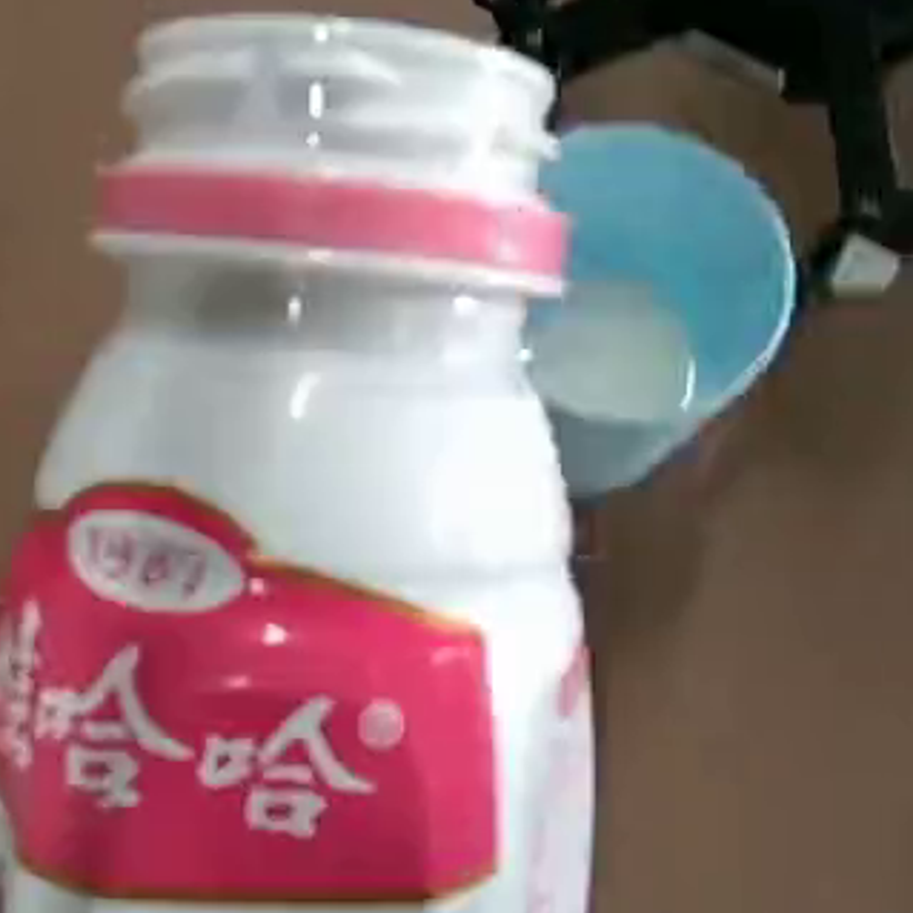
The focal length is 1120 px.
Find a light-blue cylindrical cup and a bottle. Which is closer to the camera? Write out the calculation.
Light-blue cylindrical cup: pixel (671, 316), depth ≈ 31.5 cm
Bottle: pixel (279, 794), depth ≈ 7.7 cm
Compare the depths: 7.7 < 31.5
Closer: bottle
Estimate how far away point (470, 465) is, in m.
0.08
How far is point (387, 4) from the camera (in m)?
0.38
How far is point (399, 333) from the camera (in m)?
0.08
